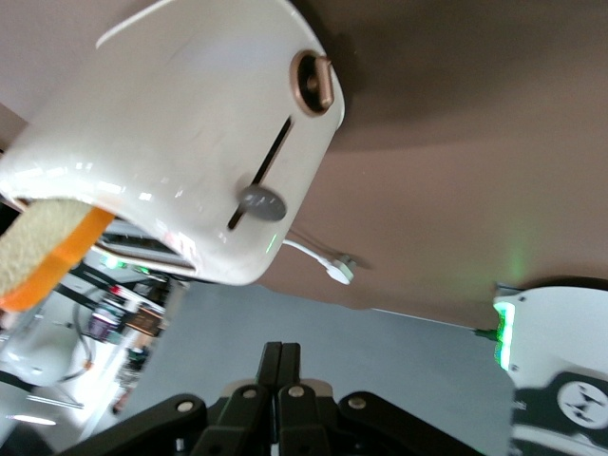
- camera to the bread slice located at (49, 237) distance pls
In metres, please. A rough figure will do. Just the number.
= 0.21
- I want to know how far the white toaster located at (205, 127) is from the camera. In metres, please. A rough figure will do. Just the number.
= 0.18
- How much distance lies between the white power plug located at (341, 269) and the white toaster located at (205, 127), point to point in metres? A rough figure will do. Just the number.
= 0.38
